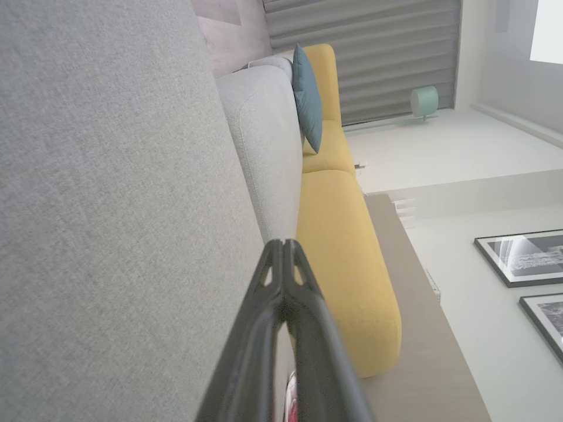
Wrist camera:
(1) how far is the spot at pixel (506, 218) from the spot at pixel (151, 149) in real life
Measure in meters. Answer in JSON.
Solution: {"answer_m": 2.395}
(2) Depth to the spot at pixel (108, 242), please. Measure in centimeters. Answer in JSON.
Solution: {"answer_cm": 16.6}
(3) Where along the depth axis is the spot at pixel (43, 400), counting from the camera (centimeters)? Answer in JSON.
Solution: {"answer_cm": 12.2}
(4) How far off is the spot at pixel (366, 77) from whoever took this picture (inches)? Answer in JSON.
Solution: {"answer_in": 137.0}
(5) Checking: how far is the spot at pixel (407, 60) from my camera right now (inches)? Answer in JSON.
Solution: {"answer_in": 132.3}
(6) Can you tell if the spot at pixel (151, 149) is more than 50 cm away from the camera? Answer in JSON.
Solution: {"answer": false}
